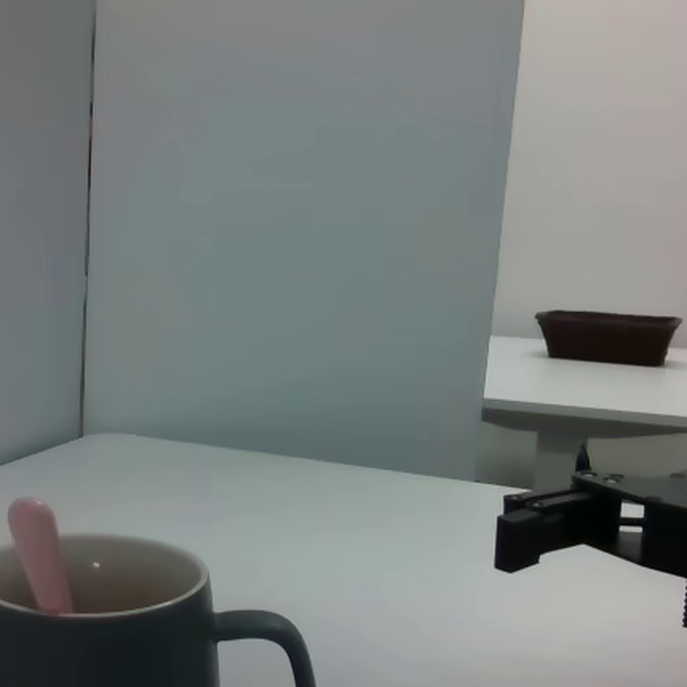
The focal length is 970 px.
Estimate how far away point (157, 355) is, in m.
0.932
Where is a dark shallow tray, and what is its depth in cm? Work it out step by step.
Position in the image: (609, 336)
Endpoints: (542, 333), (670, 342)
Span in the image = sqrt((670 - 542)^2 + (342 - 333)^2) = 128 px
Real span: about 24.4 cm
Depth = focal length * real span / span in the image = 970 * 24.4 / 128 = 184.9 cm
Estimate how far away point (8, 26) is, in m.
0.755
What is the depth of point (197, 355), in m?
0.927
